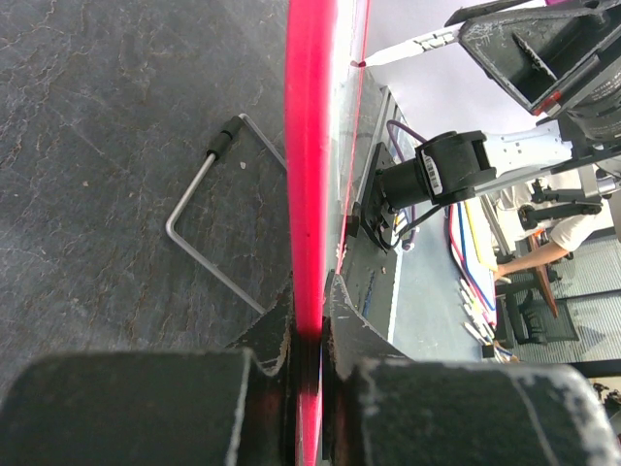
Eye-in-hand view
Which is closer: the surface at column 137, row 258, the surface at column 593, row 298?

The surface at column 137, row 258.

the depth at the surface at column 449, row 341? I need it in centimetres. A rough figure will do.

65 centimetres.

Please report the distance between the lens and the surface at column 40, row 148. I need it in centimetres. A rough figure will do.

19 centimetres.

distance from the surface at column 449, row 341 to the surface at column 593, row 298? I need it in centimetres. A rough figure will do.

440 centimetres.

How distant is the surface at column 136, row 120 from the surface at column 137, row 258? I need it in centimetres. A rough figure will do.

9 centimetres.

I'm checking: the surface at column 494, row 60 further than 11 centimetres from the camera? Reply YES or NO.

YES.

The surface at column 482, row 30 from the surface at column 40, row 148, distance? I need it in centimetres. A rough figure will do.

26 centimetres.

